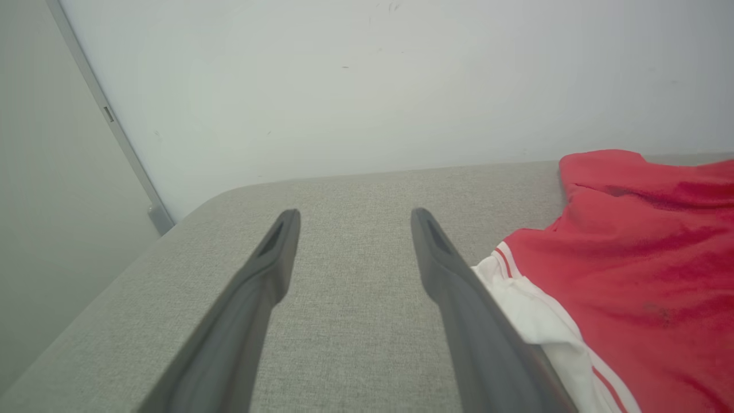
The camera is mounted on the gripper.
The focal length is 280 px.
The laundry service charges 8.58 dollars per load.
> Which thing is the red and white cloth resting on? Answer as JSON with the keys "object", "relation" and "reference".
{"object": "red and white cloth", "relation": "on", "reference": "grey surface"}
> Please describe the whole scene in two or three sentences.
Two grey gripper fingers reach in from the bottom of the view over a grey, fabric-like surface. A crumpled piece of red cloth with white parts and red stripes lies on the right. Behind the surface is a plain, pale wall, with a thin grey strip on the left.
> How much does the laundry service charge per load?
The laundry service charges 8.58 dollars per load.
> What's the range from the camera to point (180, 203)? A rough figure will do.
0.85 m
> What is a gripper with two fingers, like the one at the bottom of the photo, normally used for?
It is normally used for grasping and holding objects so they can be picked up or moved.
> Which is nearest the camera out of the garment near (631, 269) and point (215, 182)?
The garment near (631, 269)
